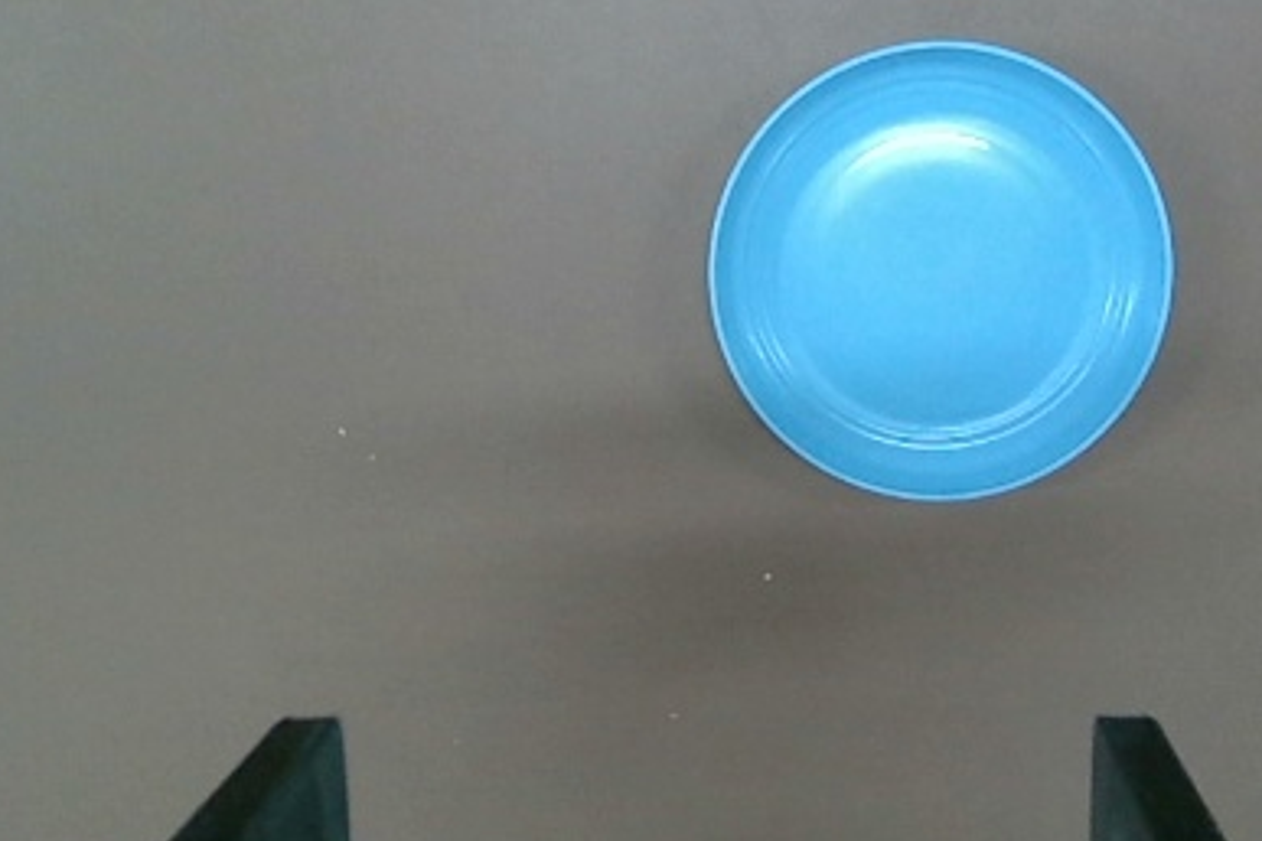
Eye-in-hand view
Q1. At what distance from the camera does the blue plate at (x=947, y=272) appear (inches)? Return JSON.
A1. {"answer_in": 21.9}

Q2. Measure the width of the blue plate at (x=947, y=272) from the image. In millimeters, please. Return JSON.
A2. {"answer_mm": 197}

